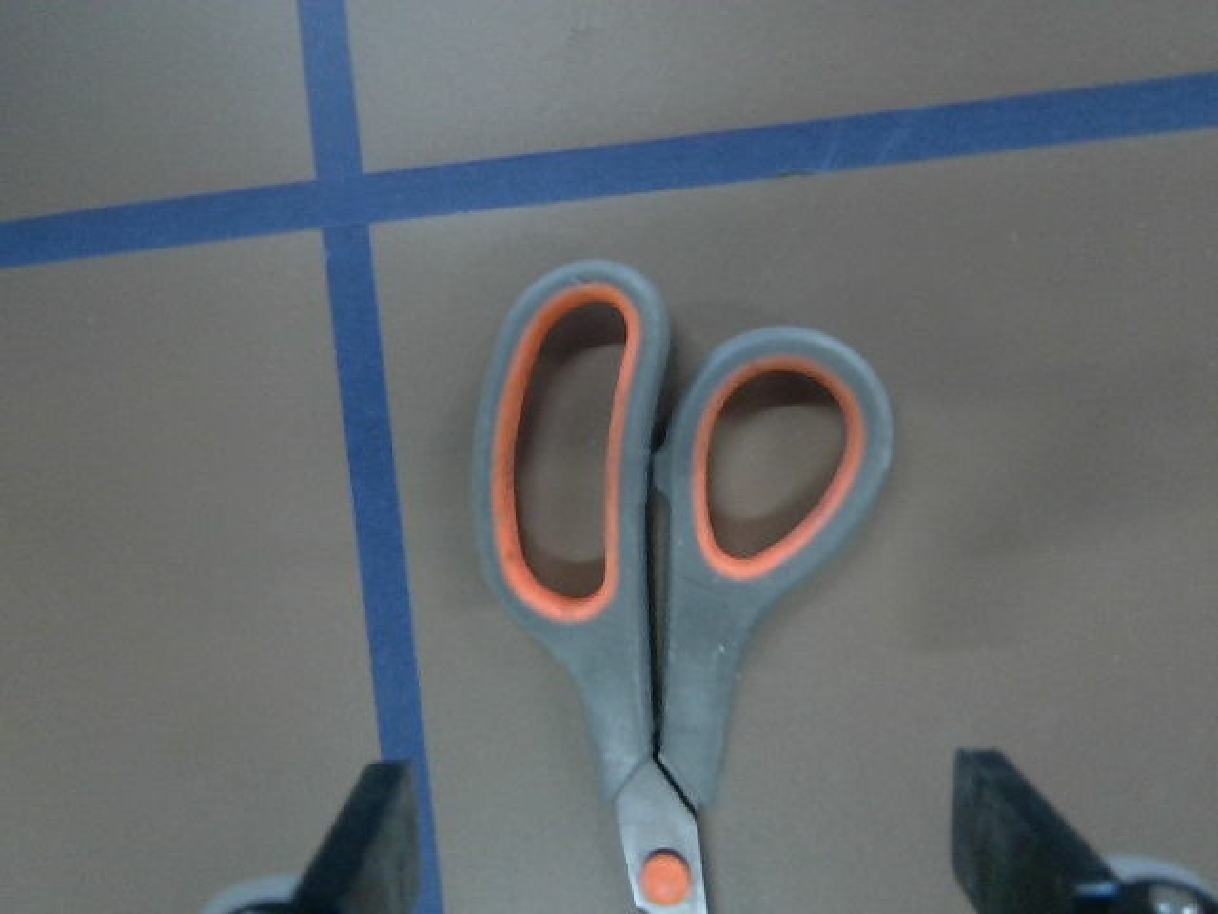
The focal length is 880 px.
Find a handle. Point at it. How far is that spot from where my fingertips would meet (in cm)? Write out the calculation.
Where the fingertips would meet: pixel (678, 778), depth ≈ 16.0 cm
Handle: pixel (594, 633), depth ≈ 16.9 cm
Ahead = object depth − fingertip depth = 16.9 − 16.0 = 0.9 cm
Right of the fingertips ≈ -1.5 cm
Down from the fingertips ≈ -2.5 cm
Total distance = √(ahead² + right² + down²) = √(0.9² + (-1.5)² + (-2.5)²) = 3.1 cm
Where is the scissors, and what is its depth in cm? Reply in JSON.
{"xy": [657, 756], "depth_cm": 17.5}
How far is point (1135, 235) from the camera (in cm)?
16.5
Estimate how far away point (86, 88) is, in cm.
18.6
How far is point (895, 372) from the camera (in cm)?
17.2
